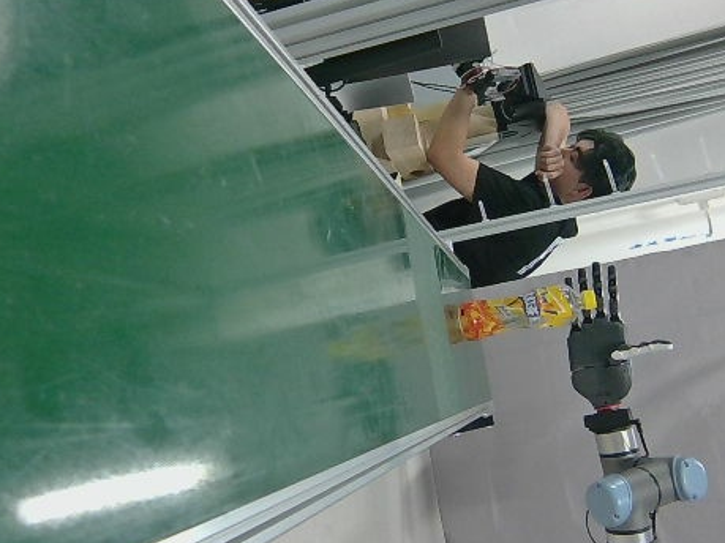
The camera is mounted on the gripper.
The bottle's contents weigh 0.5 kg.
**Question:** For pixel <436, 494> and pixel <294, 144>, which is farther from the camera?
**Answer:** pixel <436, 494>

**Question:** Less than 100 centimeters between the lens and pixel <356, 256>? Write 1 for yes and 0 for no.
**Answer:** 1

**Question:** does the camera sit more than 40 centimeters from pixel <397, 235>
Write 1 for yes and 0 for no.
**Answer:** 1

**Question:** Does the person at pixel <522, 191> lie beyond 260 centimeters of the camera? Write 1 for yes and 0 for no.
**Answer:** 0

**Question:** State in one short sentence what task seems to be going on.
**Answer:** A robot arm with a black hand appears to be reaching for a drink bottle on a green table.

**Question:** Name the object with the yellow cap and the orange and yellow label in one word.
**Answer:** Bottle

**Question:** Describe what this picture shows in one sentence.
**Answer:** A sideways view shows a shiny green tabletop with a drink bottle near its edge, a robot arm with a black hand beside it, and a dark-haired person in a black shirt in the background.

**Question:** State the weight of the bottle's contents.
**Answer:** The bottle's contents weigh 0.5 kg.

